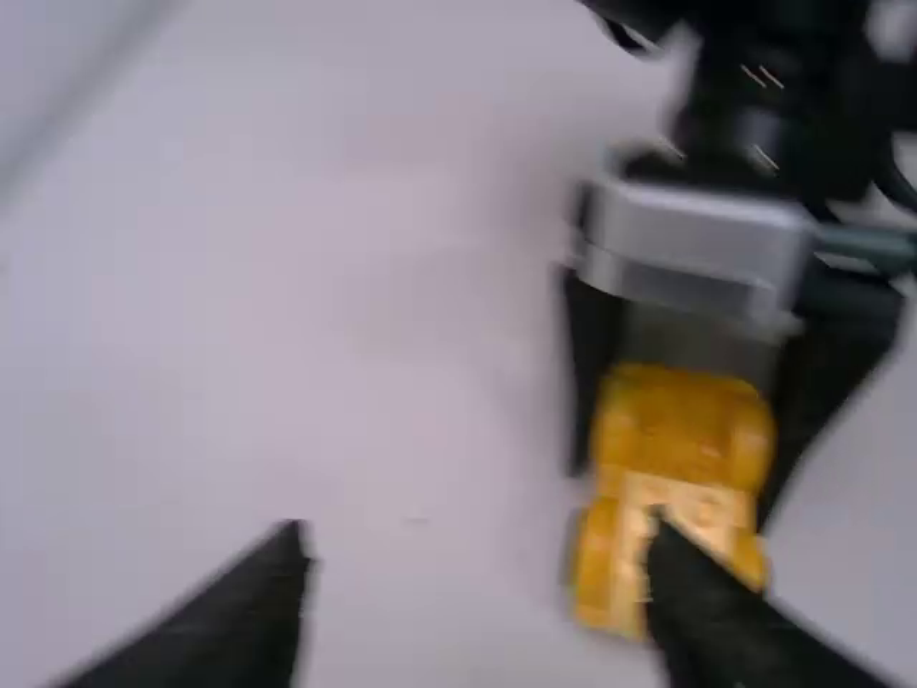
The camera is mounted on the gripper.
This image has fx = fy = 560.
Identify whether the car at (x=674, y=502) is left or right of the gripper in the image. right
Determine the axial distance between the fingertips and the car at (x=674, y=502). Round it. approx. 0.06 meters
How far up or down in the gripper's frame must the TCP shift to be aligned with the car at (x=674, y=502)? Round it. 0.04 meters down
